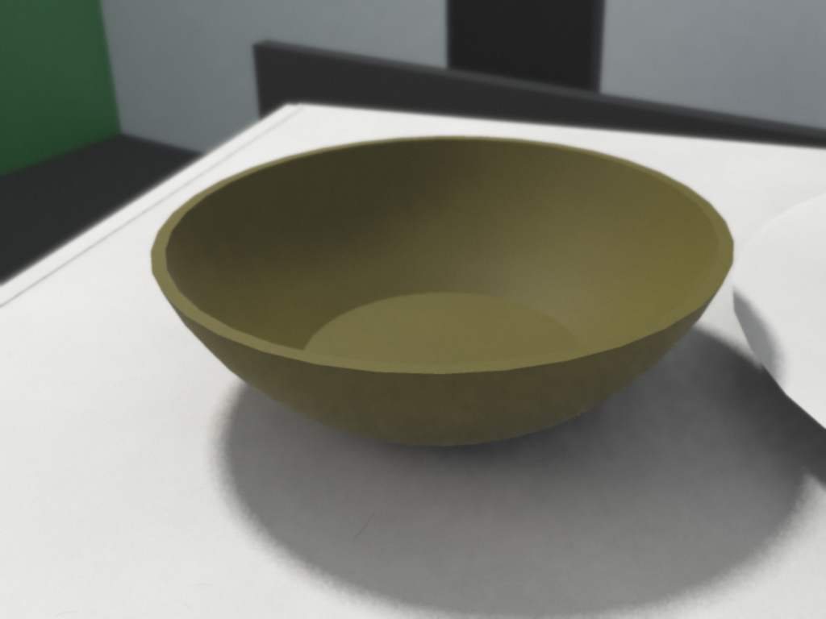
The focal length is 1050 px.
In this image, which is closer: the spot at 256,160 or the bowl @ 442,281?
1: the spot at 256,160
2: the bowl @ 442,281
2
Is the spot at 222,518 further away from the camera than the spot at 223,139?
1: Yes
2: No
2
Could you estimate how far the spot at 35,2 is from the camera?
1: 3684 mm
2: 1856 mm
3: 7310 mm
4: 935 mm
1
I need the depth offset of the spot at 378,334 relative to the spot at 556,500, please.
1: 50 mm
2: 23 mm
1
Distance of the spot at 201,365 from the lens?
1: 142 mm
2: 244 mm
2
